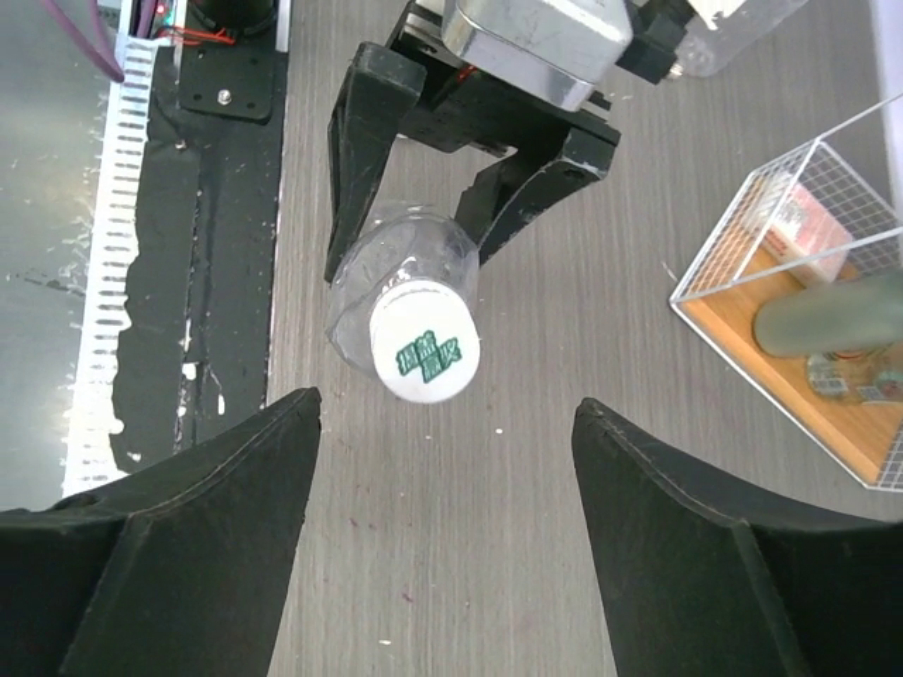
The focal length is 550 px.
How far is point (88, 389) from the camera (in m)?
0.385
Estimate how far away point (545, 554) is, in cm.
46.6
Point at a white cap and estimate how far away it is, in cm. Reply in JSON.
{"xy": [425, 342], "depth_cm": 14.9}
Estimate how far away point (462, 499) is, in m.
0.452
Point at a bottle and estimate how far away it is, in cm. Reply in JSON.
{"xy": [851, 316], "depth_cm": 45.4}
